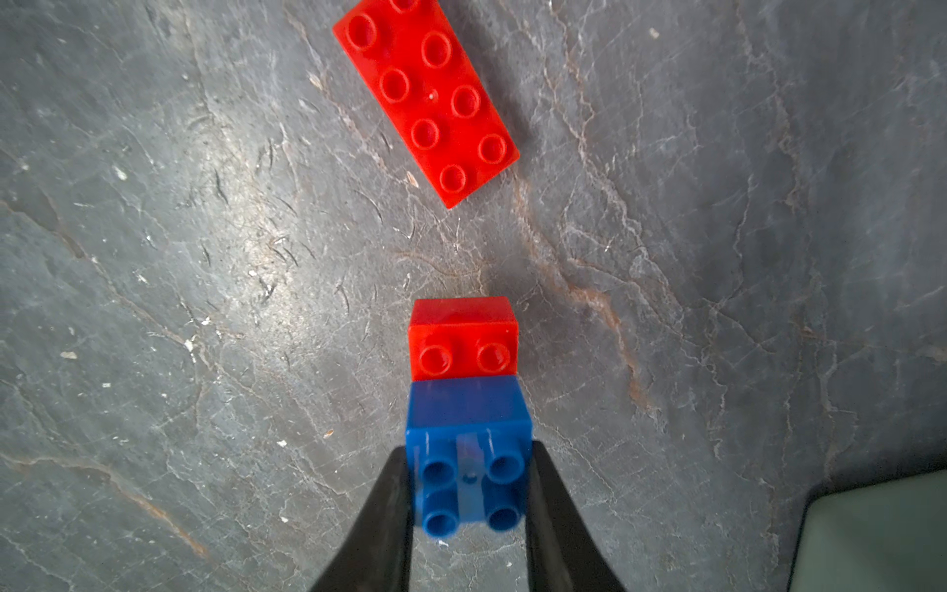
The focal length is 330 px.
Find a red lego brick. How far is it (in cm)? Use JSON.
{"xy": [396, 38], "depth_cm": 10.3}
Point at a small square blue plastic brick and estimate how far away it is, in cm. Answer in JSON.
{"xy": [468, 432], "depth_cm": 8.2}
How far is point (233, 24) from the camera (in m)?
0.116
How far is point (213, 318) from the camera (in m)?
0.150
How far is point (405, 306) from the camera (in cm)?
15.3
